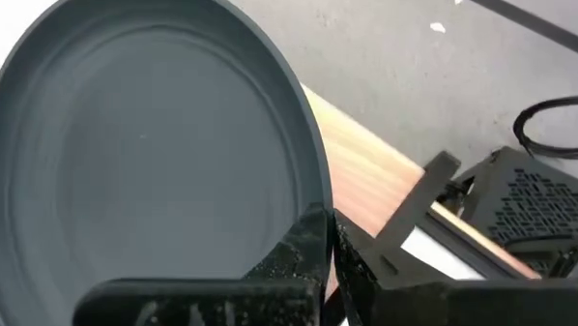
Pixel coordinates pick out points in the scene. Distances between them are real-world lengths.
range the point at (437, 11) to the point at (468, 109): 47.9 cm
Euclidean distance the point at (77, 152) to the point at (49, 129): 2.1 cm
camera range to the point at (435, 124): 120.7 cm
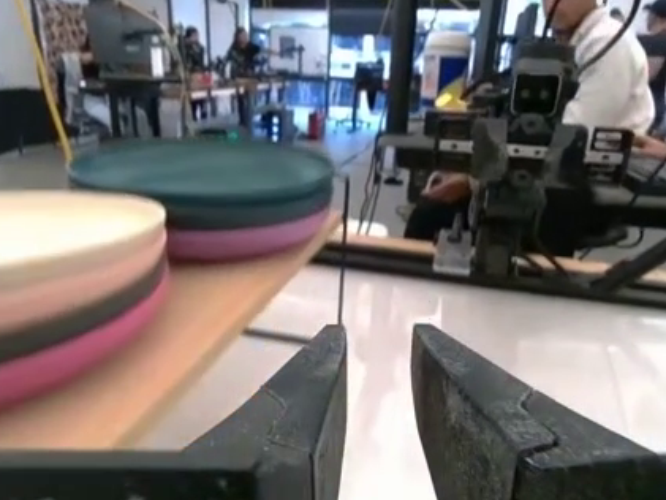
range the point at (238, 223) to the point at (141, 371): 13.4 cm
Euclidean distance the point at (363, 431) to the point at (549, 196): 76.2 cm
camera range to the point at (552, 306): 65.4 cm
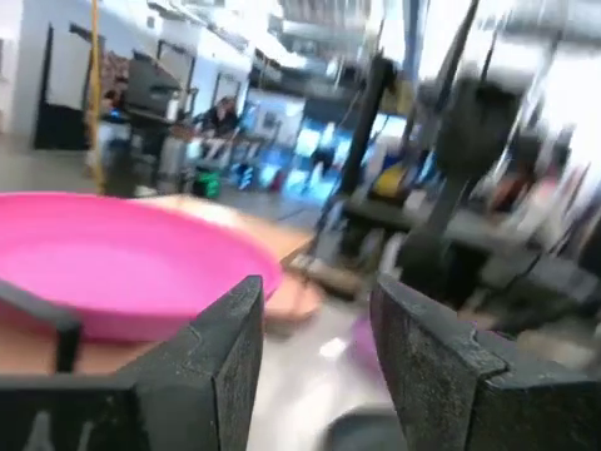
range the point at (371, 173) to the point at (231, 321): 122.9 cm
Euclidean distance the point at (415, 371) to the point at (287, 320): 50.7 cm
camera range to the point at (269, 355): 48.9 cm
